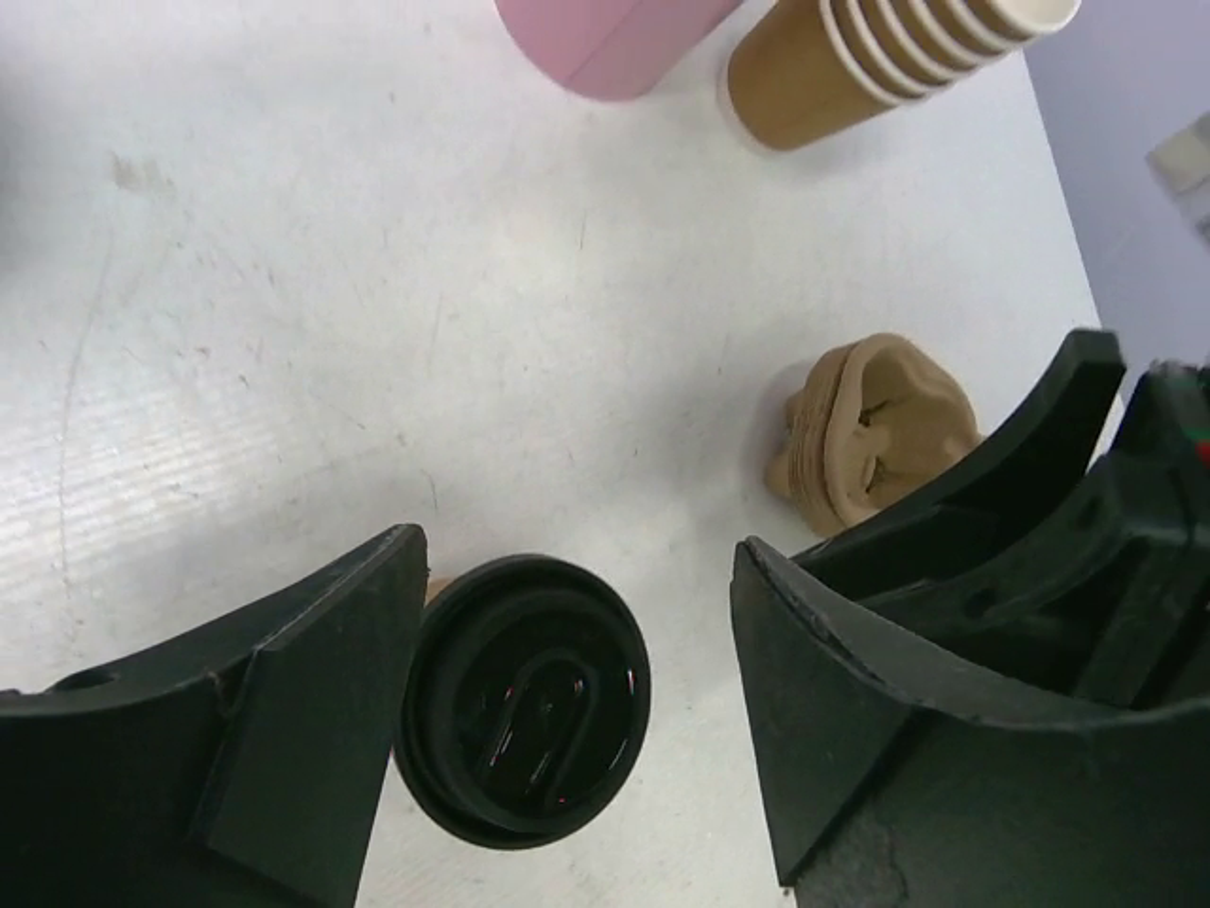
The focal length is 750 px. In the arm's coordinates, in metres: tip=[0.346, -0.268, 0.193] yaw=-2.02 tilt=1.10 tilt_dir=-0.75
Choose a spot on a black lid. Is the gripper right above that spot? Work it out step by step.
Black lid: at (526, 700)
Going straight down, the gripper lands at: (371, 551)
Gap right in the picture ≈ 0.024 m
Gap up in the picture ≈ -0.044 m
Picture right, in the arm's axes = (cos(yaw), sin(yaw)) = (cos(-2.02), sin(-2.02)) = (-0.434, -0.901)
Picture up, in the arm's axes = (-sin(yaw), cos(yaw)) = (0.901, -0.434)
Move = gap right * picture right + gap up * picture up = 0.024 * (-0.434, -0.901) + (-0.044) * (0.901, -0.434) = (-0.050, -0.003) m
Goal = tip + move = (0.346, -0.268) + (-0.050, -0.003) = (0.296, -0.271) m
Distance to move = sqrt((-0.050)^2 + (-0.003)^2) = 0.050 m
Lined up (within 0.02 m)? 0.050 >= 0.02, so no
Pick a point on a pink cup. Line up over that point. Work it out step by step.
Pink cup: at (607, 48)
Going straight down, the gripper lands at: (371, 551)
Gap right in the picture ≈ 0.083 m
Gap up in the picture ≈ 0.226 m
Picture right, in the arm's axes = (cos(yaw), sin(yaw)) = (cos(-2.02), sin(-2.02)) = (-0.434, -0.901)
Picture up, in the arm's axes = (-sin(yaw), cos(yaw)) = (0.901, -0.434)
Move = gap right * picture right + gap up * picture up = 0.083 * (-0.434, -0.901) + 0.226 * (0.901, -0.434) = (0.168, -0.173) m
Goal = tip + move = (0.346, -0.268) + (0.168, -0.173) = (0.514, -0.441) m
Distance to move = sqrt(0.168^2 + (-0.173)^2) = 0.241 m
Already lined up (within 0.02 m)? 0.241 >= 0.02, so no
